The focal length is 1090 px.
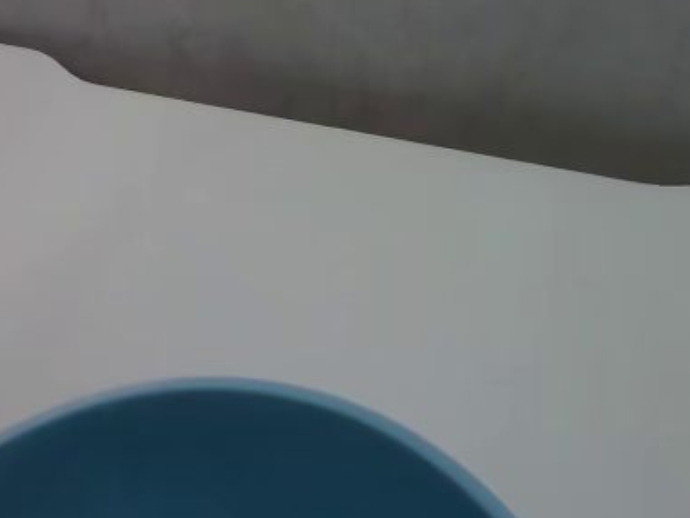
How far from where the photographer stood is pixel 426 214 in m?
0.499

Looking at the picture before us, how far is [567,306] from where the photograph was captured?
1.466ft

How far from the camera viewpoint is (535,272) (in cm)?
46.4

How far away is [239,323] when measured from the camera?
1.439 feet

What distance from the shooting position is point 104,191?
516mm

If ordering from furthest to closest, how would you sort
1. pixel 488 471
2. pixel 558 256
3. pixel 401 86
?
pixel 401 86 > pixel 558 256 > pixel 488 471

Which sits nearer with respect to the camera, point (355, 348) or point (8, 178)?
point (355, 348)

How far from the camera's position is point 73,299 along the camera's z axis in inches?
17.75

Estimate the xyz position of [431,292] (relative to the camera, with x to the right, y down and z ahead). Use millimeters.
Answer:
(36, 14, 455)

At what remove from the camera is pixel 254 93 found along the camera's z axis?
1.998ft

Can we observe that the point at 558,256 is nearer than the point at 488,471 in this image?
No

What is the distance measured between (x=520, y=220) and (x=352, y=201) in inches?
3.04

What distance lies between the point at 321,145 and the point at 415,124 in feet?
0.207

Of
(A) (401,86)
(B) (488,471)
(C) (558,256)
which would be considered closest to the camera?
(B) (488,471)

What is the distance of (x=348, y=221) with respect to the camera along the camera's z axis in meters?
0.496

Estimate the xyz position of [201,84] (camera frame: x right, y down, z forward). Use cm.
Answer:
(-8.1, -9.9, 61.7)

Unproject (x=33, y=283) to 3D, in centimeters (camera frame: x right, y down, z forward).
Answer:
(-13.1, 1.0, 46.0)

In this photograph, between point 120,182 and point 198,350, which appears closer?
point 198,350

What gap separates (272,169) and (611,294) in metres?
0.174

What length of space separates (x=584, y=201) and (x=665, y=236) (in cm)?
4.1

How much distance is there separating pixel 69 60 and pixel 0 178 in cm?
13.9

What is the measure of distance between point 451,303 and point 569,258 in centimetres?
6.0

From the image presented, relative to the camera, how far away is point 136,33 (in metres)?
0.611
